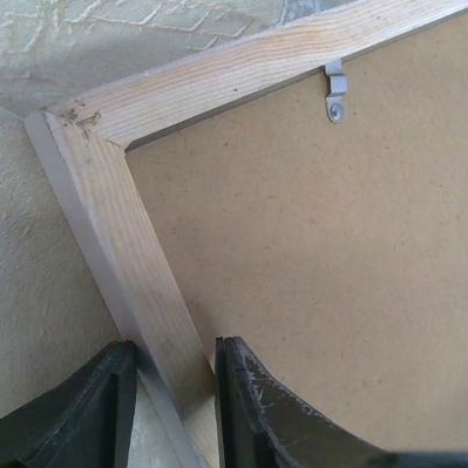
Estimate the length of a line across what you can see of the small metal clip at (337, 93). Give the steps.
Physical size ≈ 2.1 cm
Opposite edges: (336, 60), (338, 122)
Apparent size = √((338 − 336)² + (122 − 60)²) = 62 px
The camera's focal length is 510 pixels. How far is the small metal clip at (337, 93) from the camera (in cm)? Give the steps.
Depth = focal length × physical size / apparent size = 510 × 2.1 / 62 = 17.3 cm
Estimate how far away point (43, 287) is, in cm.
14.0
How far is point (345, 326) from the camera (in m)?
0.19
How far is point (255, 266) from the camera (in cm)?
17.3
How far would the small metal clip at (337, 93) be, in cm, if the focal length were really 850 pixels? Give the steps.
Depth = focal length × physical size / apparent size = 850 × 2.1 / 62 = 28.8 cm
